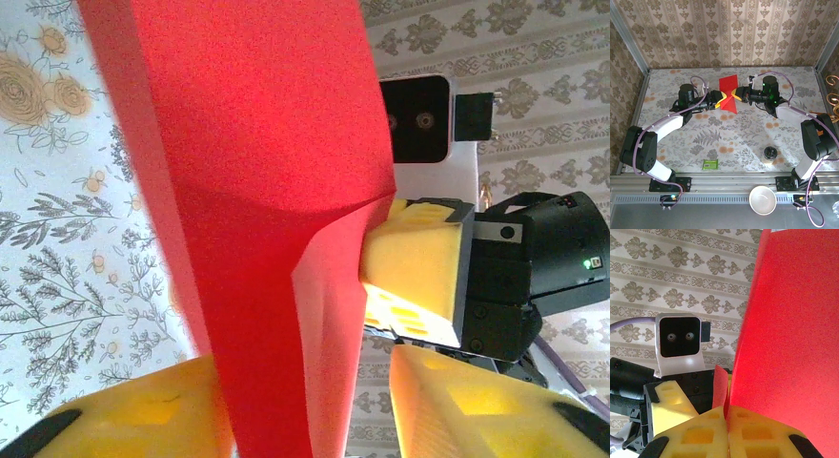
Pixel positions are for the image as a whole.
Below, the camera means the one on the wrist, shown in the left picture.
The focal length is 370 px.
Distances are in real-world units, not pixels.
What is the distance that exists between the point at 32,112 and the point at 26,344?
0.152 m

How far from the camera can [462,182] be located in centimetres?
18.8

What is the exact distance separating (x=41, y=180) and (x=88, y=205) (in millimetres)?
39

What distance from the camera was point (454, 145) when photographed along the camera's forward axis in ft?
0.597

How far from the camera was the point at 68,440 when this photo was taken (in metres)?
0.056

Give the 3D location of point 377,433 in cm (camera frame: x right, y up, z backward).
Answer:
(14.4, -42.8, -77.3)

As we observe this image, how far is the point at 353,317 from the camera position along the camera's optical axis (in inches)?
4.18

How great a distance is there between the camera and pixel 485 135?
0.585ft

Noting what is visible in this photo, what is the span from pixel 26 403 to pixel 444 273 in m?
0.260

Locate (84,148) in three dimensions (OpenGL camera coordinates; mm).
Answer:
(-175, 63, -287)

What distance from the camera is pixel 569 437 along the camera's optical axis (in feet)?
0.177

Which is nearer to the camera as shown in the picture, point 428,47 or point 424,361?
point 424,361

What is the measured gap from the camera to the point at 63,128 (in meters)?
0.271

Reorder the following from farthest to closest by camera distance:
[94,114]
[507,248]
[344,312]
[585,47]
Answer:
[585,47], [94,114], [507,248], [344,312]

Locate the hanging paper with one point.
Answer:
(266, 190)

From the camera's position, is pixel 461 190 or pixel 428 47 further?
pixel 428 47

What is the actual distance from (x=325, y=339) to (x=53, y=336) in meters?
0.242

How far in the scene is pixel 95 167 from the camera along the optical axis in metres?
0.295
